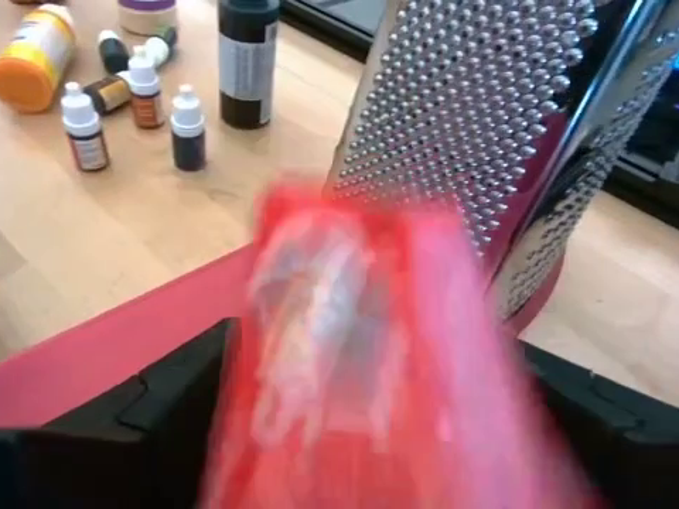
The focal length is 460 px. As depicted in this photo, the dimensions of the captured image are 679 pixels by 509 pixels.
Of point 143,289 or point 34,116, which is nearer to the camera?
point 143,289

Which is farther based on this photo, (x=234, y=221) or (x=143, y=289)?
(x=234, y=221)

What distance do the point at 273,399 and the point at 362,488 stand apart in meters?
0.018

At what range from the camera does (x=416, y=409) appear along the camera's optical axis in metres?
0.069

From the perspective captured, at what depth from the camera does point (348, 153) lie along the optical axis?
162 mm

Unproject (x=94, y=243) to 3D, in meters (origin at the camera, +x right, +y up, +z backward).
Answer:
(-0.112, 0.005, -0.199)

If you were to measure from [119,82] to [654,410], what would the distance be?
30.3 cm

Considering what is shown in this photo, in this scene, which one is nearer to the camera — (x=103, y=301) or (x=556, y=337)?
(x=103, y=301)

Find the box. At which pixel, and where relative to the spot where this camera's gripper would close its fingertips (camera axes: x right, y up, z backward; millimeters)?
(272, 355), offset (-13, 2, 33)

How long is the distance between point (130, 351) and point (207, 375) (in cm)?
7.1

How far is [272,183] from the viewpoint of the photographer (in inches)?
10.14

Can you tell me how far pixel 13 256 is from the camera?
18.4 cm

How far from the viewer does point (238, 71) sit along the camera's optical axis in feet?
0.892

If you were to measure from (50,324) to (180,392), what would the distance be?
0.134 meters

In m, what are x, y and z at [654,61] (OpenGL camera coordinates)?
(0.083, 0.051, -0.128)

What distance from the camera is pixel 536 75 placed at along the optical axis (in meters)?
0.120

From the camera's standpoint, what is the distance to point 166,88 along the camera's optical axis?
1.001 feet

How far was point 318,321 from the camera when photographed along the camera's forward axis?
80 millimetres
